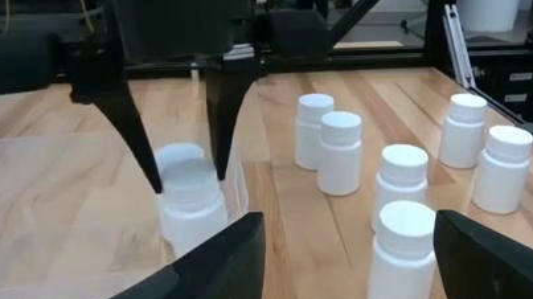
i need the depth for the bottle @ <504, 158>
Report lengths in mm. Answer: About 355 millimeters.
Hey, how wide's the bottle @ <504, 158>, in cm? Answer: About 3.9 centimeters.
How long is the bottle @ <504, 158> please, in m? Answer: About 0.076 meters.
